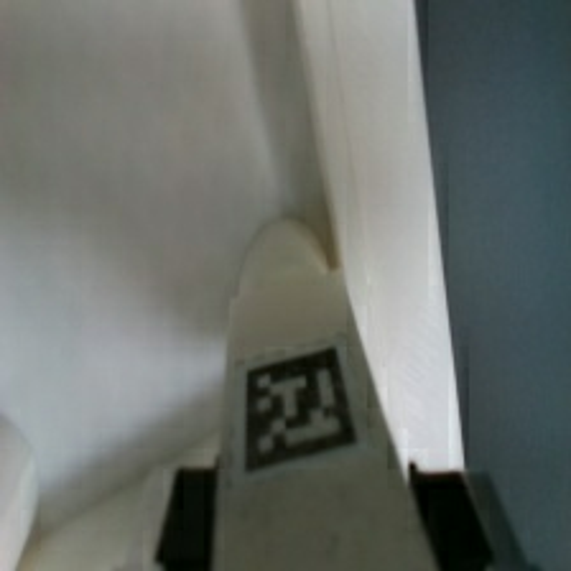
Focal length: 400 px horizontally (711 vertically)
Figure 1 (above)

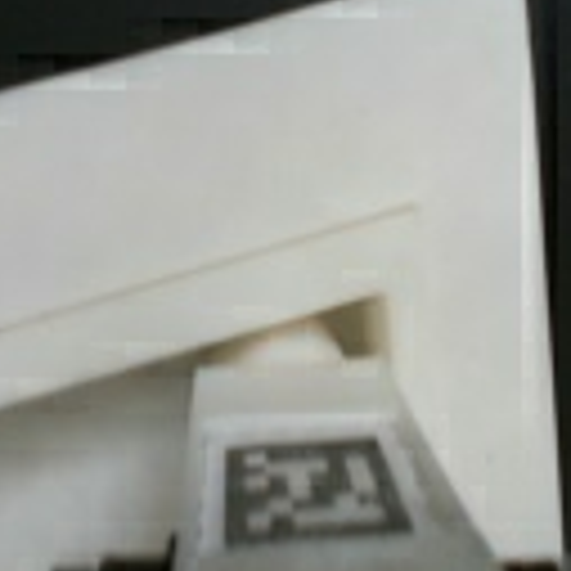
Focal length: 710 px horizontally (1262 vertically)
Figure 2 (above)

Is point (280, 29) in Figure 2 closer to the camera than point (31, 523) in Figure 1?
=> yes
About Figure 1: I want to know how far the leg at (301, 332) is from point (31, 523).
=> 12.0 centimetres
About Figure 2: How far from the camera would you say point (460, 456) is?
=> 11.7 centimetres
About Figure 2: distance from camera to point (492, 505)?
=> 11.9 centimetres
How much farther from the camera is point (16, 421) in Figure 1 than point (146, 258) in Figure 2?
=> 3.1 centimetres
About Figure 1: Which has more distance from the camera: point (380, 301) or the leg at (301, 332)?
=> point (380, 301)
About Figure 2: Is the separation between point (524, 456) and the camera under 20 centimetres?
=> yes
